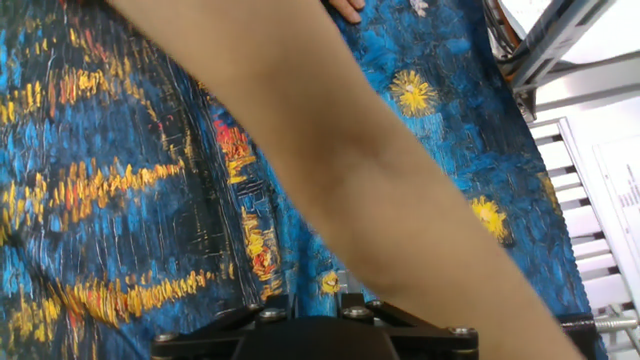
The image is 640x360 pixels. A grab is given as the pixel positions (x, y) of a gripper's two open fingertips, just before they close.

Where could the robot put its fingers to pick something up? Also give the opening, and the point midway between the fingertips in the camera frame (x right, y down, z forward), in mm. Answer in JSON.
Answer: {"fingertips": [[80, 318], [107, 275]], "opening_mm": 55, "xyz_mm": [-264, 140, 523]}

